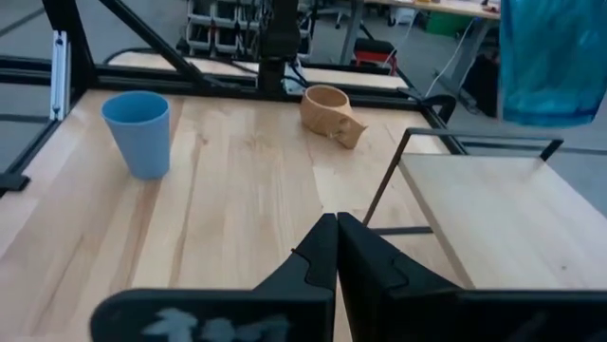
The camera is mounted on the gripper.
1. Please report the distance between the lens and pixel x=426, y=197. In meters, please. Answer in a sentence.
The camera is separated from pixel x=426, y=197 by 0.294 m.
2. Report the depth value at pixel x=579, y=140. In meters, please. Answer in a sentence.
From where the picture was taken, pixel x=579, y=140 is about 2.683 m away.
3. Say whether pixel x=72, y=161 sits closer to the lens than pixel x=426, y=71 does. Answer yes or no.
Yes.
